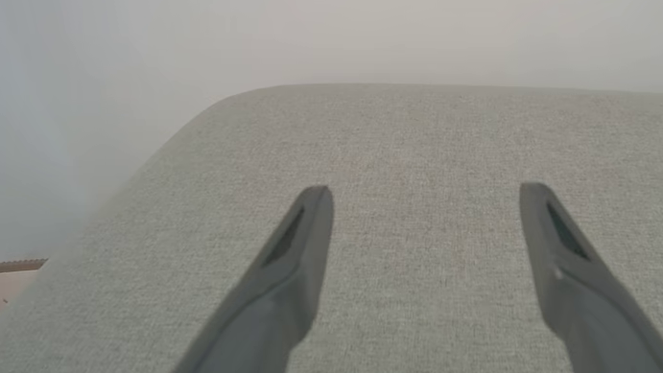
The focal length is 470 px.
(1) What distance separates the surface at (346, 355) from the camera? Say it as you would aloud.
Solution: twenty-four centimetres
(2) depth from camera for the surface at (183, 95)
Say it as you would aloud.
Solution: sixty-seven centimetres
(3) I'd like the distance from the camera to the surface at (358, 215). Say it as you would aloud.
Solution: thirty-one centimetres
